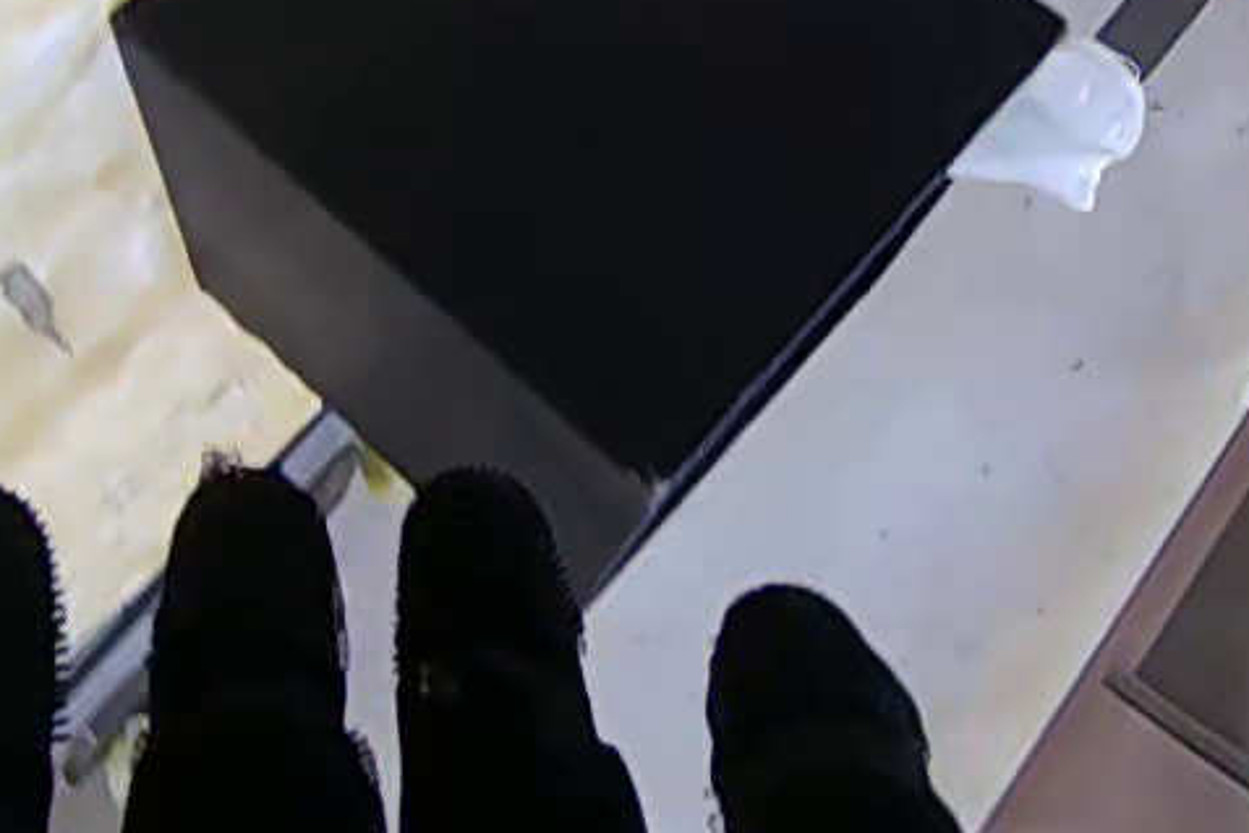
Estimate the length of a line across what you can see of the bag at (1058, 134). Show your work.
Real span ≈ 3.7 cm
Opposite edges: (1021, 186), (1118, 53)
Span in pixels = √((1118 - 1021)² + (186 - 53)²) = 165 px
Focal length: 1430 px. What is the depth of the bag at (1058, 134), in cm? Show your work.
Depth = focal length · real span / span in pixels = 1430 · 3.7 / 165 = 32.1 cm
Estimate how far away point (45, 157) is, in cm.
30.1
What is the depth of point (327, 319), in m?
0.333
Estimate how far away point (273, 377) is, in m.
0.511
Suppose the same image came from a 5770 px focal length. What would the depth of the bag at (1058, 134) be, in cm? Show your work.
Depth = focal length · real span / span in pixels = 5770 · 3.7 / 165 = 129.4 cm
